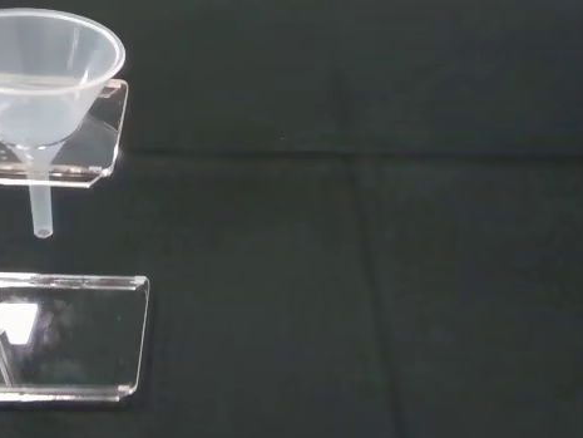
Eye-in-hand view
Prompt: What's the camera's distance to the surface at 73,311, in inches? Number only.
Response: 21

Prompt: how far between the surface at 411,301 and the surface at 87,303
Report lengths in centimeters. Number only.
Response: 23

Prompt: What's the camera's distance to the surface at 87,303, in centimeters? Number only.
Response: 54

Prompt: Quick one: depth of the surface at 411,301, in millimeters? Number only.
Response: 567

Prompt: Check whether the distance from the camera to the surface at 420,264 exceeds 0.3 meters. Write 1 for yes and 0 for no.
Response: 1

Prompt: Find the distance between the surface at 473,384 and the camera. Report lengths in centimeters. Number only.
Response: 52

